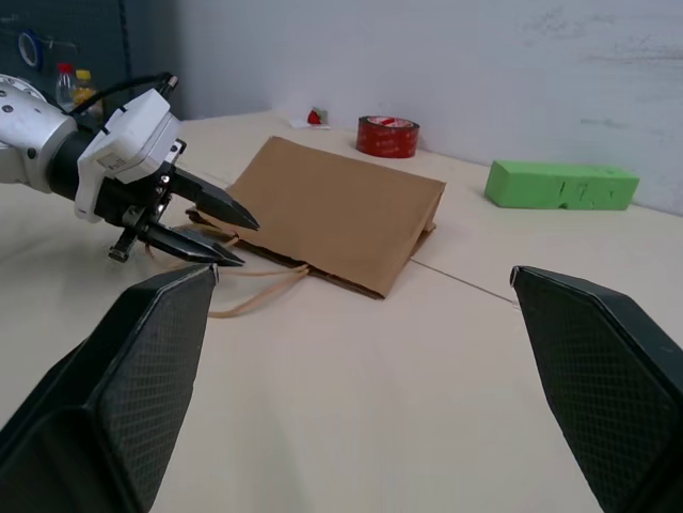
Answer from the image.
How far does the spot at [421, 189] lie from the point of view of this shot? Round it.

16 inches.

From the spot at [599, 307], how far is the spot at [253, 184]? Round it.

16 inches.

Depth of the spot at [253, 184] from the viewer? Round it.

17 inches.

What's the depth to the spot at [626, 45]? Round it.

24 inches.

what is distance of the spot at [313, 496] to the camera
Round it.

7 inches.

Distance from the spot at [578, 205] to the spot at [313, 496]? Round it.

22 inches.

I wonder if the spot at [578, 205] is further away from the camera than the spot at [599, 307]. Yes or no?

Yes.

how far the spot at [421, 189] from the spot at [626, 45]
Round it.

18 inches.

